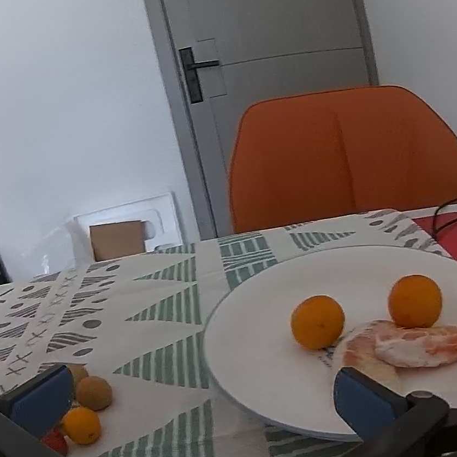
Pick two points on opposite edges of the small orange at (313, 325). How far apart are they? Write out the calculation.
Real span ~ 3.8 cm
Opposite edges: (297, 342), (337, 302)
Span in pixels = sqrt((337 - 297)**2 + (342 - 302)**2) = 57 px
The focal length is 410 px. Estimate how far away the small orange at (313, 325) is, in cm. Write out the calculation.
Depth = focal length * real span / span in pixels = 410 * 3.8 / 57 = 27.3 cm
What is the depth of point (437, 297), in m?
0.240
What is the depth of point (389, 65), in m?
1.310
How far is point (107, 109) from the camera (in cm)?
157.2
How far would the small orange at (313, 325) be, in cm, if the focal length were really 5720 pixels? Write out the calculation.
Depth = focal length * real span / span in pixels = 5720 * 3.8 / 57 = 381.3 cm
